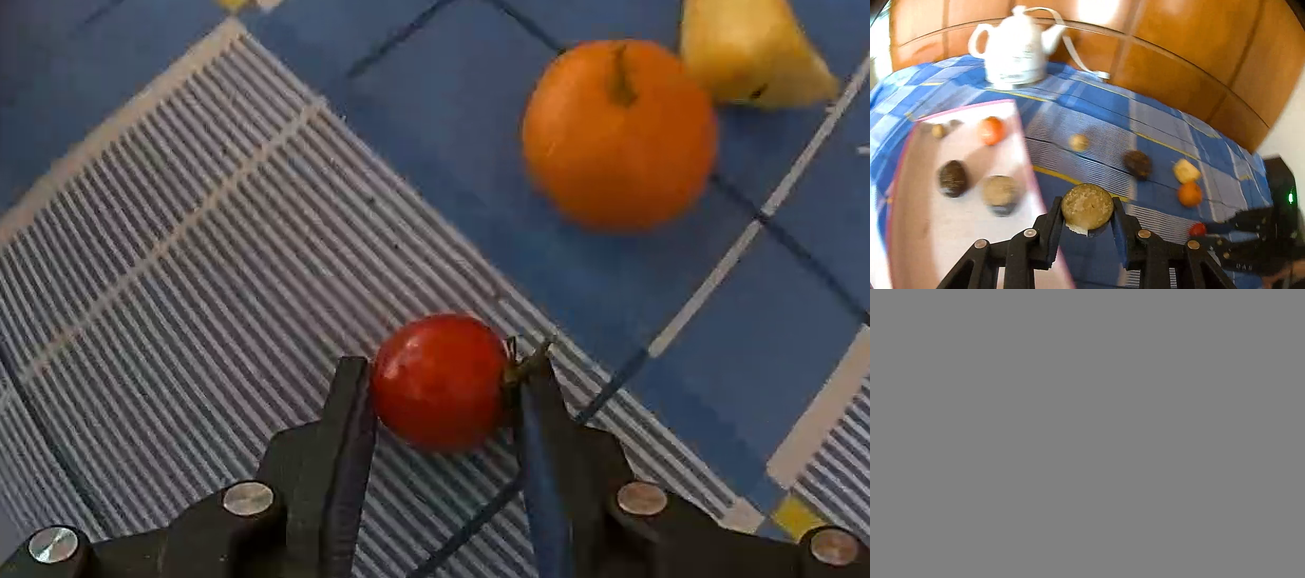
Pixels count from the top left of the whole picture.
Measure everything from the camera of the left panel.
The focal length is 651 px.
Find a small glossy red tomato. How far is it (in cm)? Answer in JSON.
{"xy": [443, 382], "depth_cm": 10.8}
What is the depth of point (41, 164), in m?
0.15
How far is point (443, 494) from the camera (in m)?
0.12
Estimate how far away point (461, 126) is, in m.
0.15
